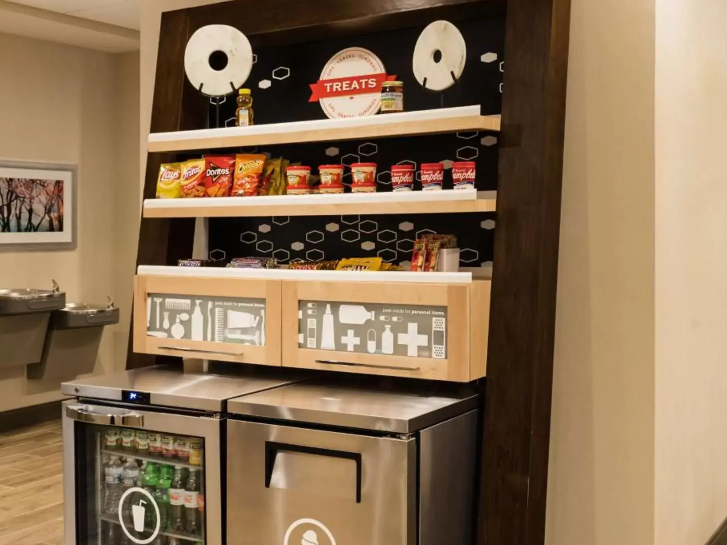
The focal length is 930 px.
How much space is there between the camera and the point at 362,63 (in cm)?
354

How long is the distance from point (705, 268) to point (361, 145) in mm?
1441

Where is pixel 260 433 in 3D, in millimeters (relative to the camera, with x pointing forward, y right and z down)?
(2940, -323, 505)

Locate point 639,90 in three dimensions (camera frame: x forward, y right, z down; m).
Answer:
(3.11, 0.92, -0.61)

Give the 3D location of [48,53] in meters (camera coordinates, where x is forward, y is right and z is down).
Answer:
(6.79, -2.36, -1.64)

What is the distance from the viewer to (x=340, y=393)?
3148mm

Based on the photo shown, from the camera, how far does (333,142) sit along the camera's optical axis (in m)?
3.66

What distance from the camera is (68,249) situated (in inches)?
275

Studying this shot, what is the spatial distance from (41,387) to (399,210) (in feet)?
14.8

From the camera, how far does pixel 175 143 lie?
3.62 meters

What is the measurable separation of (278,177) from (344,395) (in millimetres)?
932

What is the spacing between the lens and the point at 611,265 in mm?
3185

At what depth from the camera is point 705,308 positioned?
3733mm

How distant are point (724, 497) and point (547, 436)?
1.37 meters

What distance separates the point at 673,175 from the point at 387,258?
3.50ft

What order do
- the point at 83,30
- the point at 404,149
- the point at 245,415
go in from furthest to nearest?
the point at 83,30, the point at 404,149, the point at 245,415

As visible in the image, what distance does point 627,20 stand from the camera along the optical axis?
123 inches

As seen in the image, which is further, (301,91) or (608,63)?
(301,91)

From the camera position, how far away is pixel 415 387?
3.25m

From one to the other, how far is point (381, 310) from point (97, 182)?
4.73 m

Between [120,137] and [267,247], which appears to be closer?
[267,247]

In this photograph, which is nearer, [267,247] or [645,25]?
[645,25]

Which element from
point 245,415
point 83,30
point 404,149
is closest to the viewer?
point 245,415
